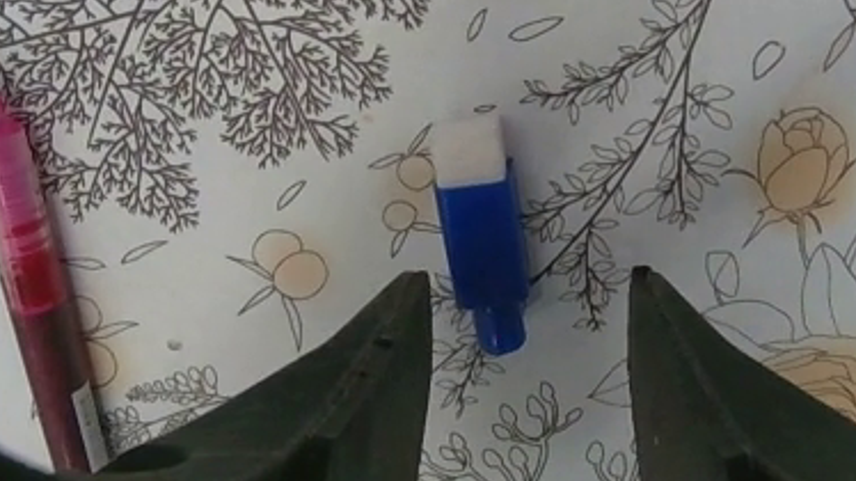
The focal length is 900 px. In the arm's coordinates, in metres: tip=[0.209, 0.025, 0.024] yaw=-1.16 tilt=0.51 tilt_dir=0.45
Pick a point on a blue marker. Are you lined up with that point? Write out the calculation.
Blue marker: pixel (484, 243)
Going straight down, the gripper lands at: (531, 280)
Error right in the picture ≈ -0.008 m
Error up in the picture ≈ 0.008 m
Picture right, in the arm's axes = (cos(yaw), sin(yaw)) = (cos(-1.16), sin(-1.16)) = (0.399, -0.917)
Picture up, in the arm's axes = (-sin(yaw), cos(yaw)) = (0.917, 0.399)
Move = error right · picture right + error up · picture up = -0.008 · (0.399, -0.917) + 0.008 · (0.917, 0.399) = (0.004, 0.011) m
Goal = tip + move = (0.209, 0.025) + (0.004, 0.011) = (0.213, 0.036) m
Length of the move = √(0.004² + 0.011²) = 0.012 m
Lined up (within 0.02 m)? 0.012 < 0.02, so yes
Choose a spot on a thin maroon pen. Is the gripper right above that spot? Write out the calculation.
Thin maroon pen: pixel (5, 179)
Going straight down, the gripper lands at: (531, 280)
Error right in the picture ≈ -0.090 m
Error up in the picture ≈ 0.017 m
Picture right, in the arm's axes = (cos(yaw), sin(yaw)) = (cos(-1.16), sin(-1.16)) = (0.399, -0.917)
Picture up, in the arm's axes = (-sin(yaw), cos(yaw)) = (0.917, 0.399)
Move = error right · picture right + error up · picture up = -0.090 · (0.399, -0.917) + 0.017 · (0.917, 0.399) = (-0.020, 0.089) m
Goal = tip + move = (0.209, 0.025) + (-0.020, 0.089) = (0.189, 0.114) m
Length of the move = √((-0.020)² + 0.089²) = 0.091 m
Lined up (within 0.02 m)? 0.091 ≥ 0.02, so no
